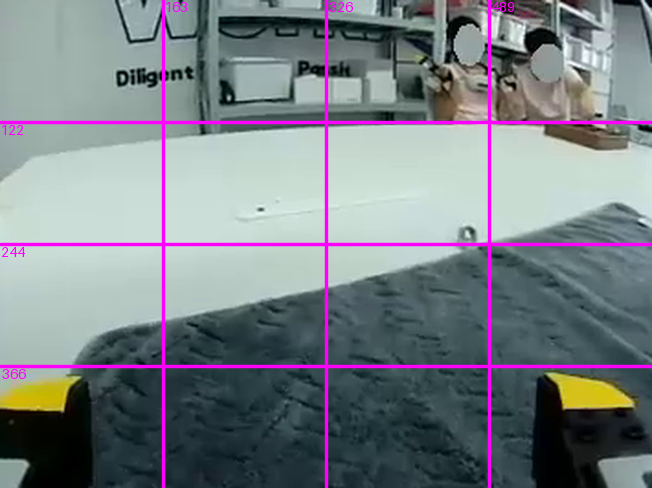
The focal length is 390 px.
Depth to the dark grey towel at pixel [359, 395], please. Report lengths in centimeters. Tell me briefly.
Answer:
20.1 centimeters or so.
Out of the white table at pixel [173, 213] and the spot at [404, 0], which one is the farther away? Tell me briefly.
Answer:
Looks like the spot at [404, 0].
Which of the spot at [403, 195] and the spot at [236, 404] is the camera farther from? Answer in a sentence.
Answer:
The spot at [403, 195] is the farther one.
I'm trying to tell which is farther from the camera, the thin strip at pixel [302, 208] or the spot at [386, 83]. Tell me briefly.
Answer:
Farther: the spot at [386, 83]
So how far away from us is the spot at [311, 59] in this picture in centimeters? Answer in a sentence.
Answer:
It's roughly 263.4 centimeters from the lens.
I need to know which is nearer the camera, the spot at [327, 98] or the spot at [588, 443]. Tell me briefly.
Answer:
Closer: the spot at [588, 443]
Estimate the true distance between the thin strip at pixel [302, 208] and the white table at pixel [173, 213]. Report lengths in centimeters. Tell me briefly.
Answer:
Just about 15.7 centimeters.
